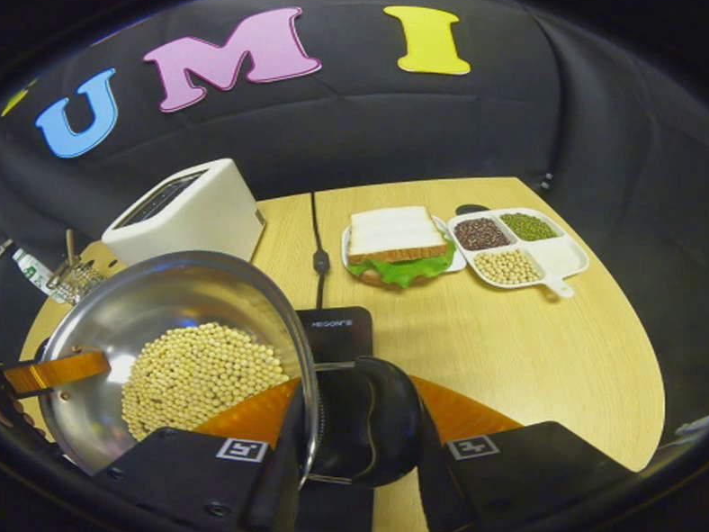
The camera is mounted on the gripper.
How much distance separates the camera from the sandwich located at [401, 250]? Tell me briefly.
Along the camera's viewing axis, the sandwich located at [401, 250] is 25.3 centimeters out.
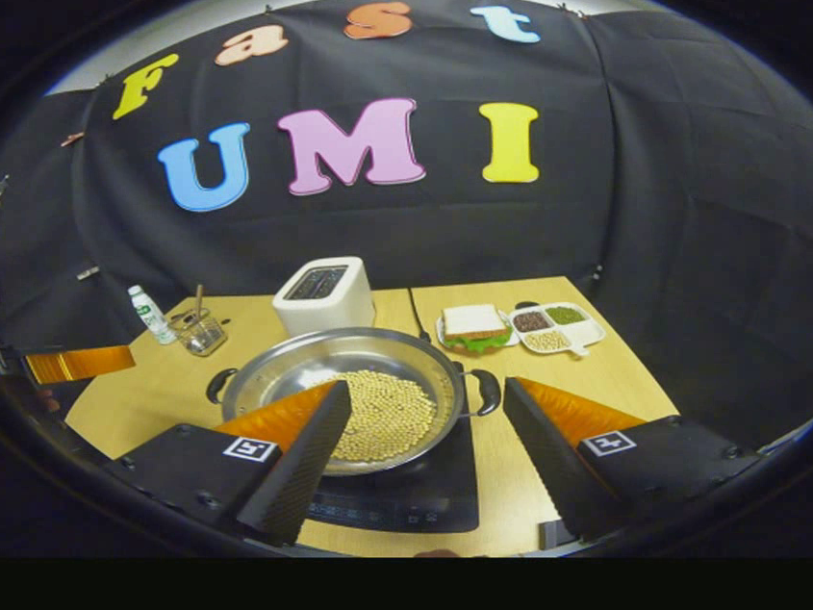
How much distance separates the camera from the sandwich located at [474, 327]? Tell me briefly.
Along the camera's viewing axis, the sandwich located at [474, 327] is 44.4 centimeters out.
